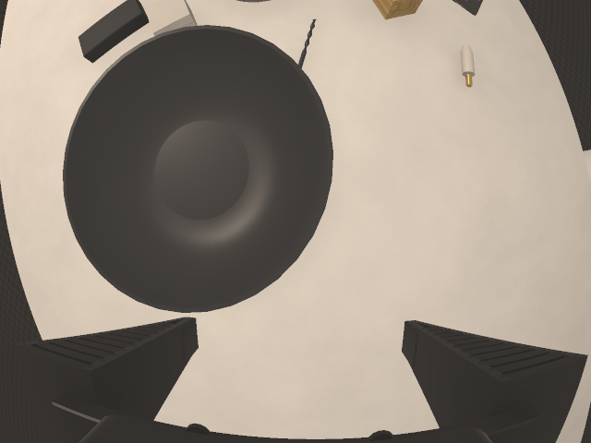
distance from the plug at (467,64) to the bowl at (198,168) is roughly 8.8 in
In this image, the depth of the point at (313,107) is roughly 6.5 in.
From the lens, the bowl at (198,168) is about 8.1 in away.
